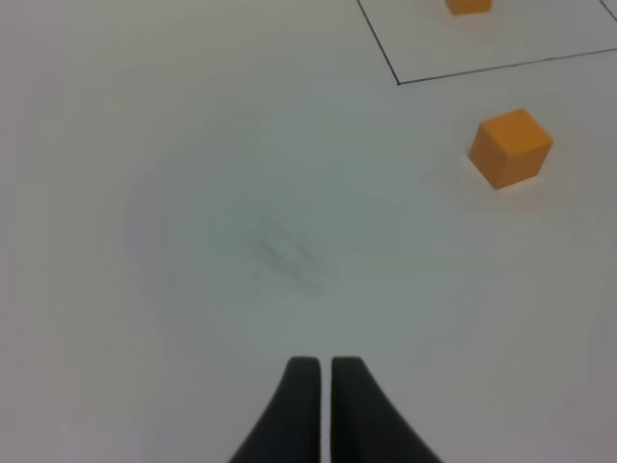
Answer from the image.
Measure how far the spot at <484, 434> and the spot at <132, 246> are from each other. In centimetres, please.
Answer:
About 24.5 cm apart.
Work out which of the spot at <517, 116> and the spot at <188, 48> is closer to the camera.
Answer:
I'd say the spot at <517, 116>.
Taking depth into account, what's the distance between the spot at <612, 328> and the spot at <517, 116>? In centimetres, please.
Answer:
Around 15.3 cm, point to point.
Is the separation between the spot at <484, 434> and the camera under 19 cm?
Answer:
no
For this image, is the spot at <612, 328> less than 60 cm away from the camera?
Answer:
yes
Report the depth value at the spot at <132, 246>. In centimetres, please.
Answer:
Approximately 39.2 cm.
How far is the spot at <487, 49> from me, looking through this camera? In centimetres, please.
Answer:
Roughly 51.1 cm from the viewpoint.
